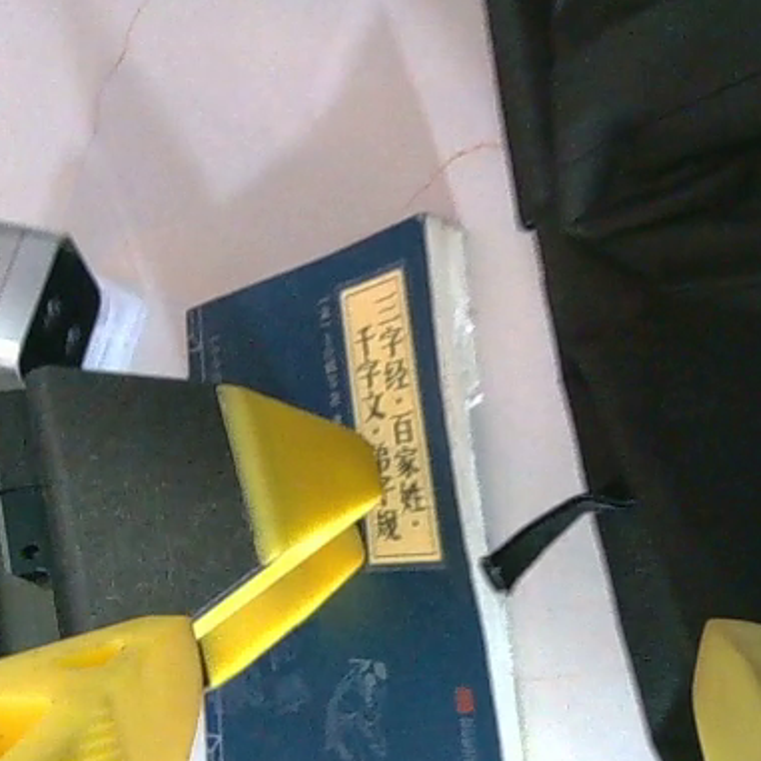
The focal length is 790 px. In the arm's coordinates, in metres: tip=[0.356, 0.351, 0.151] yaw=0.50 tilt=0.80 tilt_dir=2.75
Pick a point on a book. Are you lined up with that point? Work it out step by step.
Book: at (376, 714)
Spot straight below the gripper: (670, 579)
Offset right in the picture: about -0.107 m
Offset up in the picture: about -0.053 m
Picture right, in the arm's axes = (cos(yaw), sin(yaw)) = (cos(0.50), sin(0.50)) = (0.878, 0.479)
Picture up, in the arm's axes = (-sin(yaw), cos(yaw)) = (-0.479, 0.878)
Move = offset right * picture right + offset up * picture up = -0.107 * (0.878, 0.479) + (-0.053) * (-0.479, 0.878) = (-0.069, -0.098) m
Target = tip + move = (0.356, 0.351) + (-0.069, -0.098) = (0.287, 0.253) m
Distance to move = sqrt((-0.069)^2 + (-0.098)^2) = 0.120 m
Lined up (within 0.02 m)? 0.120 >= 0.02, so no
